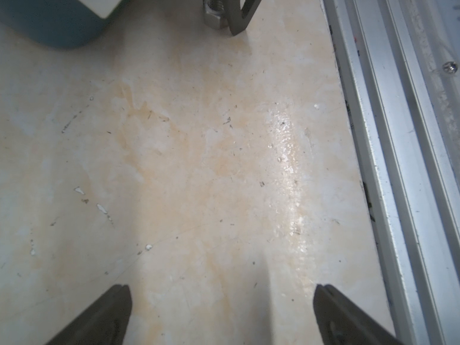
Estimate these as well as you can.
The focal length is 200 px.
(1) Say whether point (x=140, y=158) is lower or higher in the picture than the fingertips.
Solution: higher
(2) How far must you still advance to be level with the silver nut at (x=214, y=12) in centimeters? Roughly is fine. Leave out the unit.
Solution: 14
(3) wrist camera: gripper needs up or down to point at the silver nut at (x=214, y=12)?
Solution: up
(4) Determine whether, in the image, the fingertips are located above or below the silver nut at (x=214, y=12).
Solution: below
